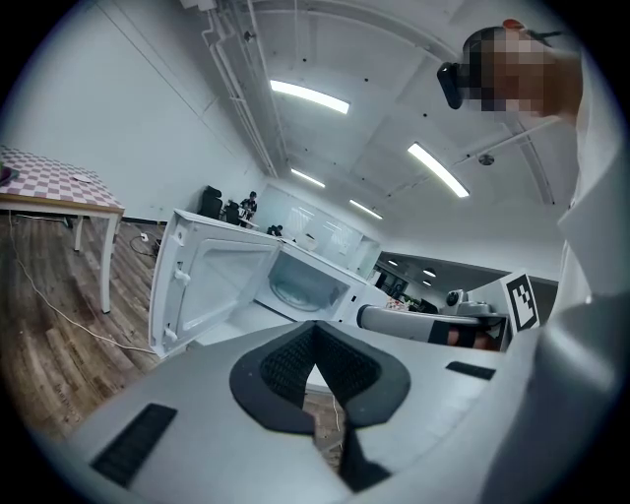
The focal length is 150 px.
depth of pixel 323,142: 380 centimetres
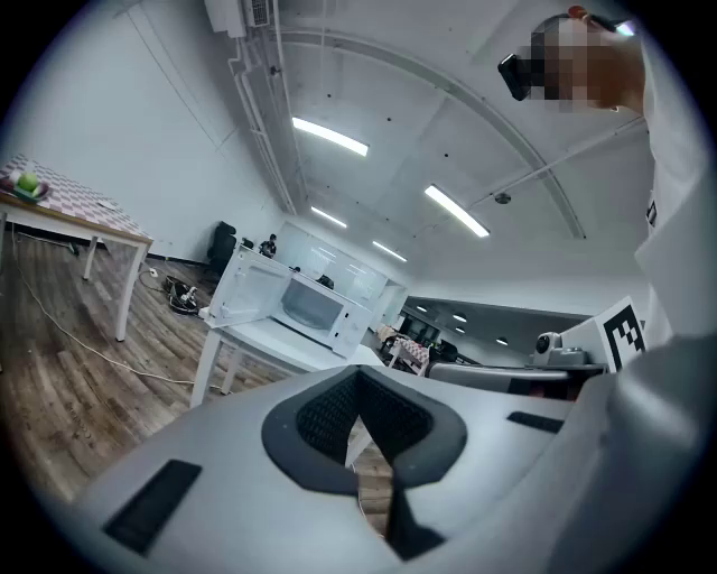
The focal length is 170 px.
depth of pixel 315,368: 53 centimetres
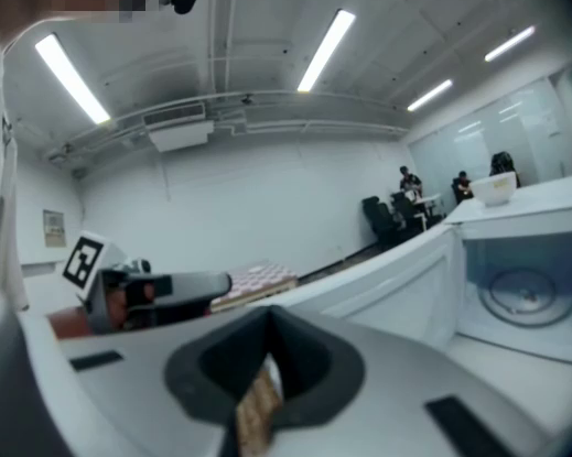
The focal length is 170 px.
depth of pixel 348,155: 371 centimetres
